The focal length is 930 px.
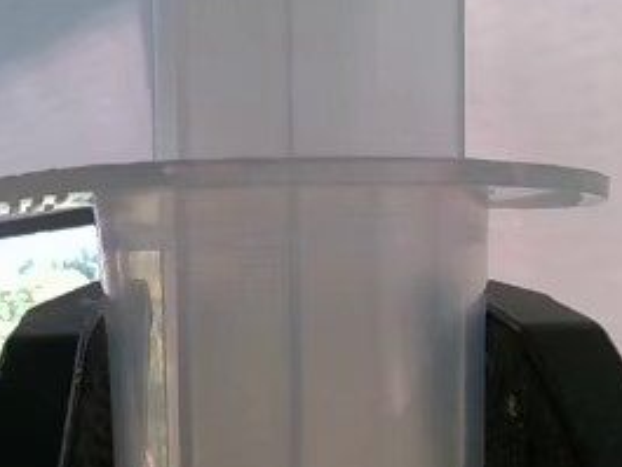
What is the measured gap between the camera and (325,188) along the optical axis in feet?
0.260

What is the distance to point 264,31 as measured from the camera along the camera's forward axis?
0.086 metres

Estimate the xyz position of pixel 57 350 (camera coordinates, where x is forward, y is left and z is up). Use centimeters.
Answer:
(8.1, 2.3, -1.1)

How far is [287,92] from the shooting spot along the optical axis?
0.086m

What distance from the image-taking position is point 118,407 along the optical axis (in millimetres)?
85

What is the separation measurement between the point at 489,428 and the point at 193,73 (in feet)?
0.143

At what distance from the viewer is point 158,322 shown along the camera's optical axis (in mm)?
82

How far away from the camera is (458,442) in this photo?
0.276ft

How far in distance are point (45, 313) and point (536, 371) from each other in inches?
1.83

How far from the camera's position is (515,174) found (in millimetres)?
82

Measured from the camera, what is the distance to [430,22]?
0.088m

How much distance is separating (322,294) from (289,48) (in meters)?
0.023

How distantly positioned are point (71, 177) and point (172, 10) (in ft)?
0.066

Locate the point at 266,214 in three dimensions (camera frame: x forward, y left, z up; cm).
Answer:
(8.0, 0.4, 0.2)

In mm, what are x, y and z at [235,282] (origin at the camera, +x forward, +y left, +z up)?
(80, 7, -4)

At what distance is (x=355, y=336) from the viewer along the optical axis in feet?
0.261
